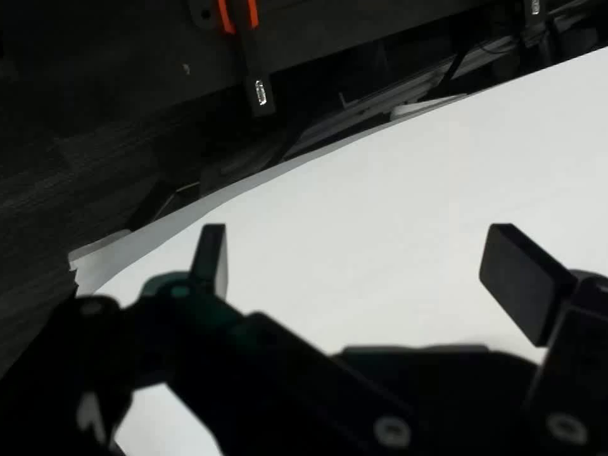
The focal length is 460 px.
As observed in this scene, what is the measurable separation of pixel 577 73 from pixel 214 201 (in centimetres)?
28.9

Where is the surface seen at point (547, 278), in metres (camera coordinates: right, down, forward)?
(0.062, 0.013, 0.123)

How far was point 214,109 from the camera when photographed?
3.521ft

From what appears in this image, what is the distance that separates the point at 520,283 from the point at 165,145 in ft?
3.407

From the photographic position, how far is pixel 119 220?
3.625 ft

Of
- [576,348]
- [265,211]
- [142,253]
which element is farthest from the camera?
[265,211]

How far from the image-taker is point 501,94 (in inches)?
14.02

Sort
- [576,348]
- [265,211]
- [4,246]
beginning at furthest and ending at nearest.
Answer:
[4,246], [265,211], [576,348]

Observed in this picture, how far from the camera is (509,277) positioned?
0.470 ft

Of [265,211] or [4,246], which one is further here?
[4,246]

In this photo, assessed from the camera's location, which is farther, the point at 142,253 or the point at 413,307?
the point at 413,307

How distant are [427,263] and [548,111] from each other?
5.79 inches

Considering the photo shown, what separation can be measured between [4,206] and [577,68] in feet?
3.718

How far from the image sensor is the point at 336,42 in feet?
1.224

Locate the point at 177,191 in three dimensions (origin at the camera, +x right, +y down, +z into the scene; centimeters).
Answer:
(-30.2, -8.6, 108.7)

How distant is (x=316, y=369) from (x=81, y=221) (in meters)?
1.141

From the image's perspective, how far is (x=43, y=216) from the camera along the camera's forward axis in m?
1.067

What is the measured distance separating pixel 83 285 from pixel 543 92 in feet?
1.169

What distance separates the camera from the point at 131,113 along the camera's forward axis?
1.236 feet

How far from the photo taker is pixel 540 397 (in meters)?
0.076

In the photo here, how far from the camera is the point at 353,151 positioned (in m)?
0.344

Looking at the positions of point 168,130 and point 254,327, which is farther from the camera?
point 168,130

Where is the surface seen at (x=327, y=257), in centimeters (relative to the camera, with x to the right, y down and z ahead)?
(1.8, 2.3, 36.2)
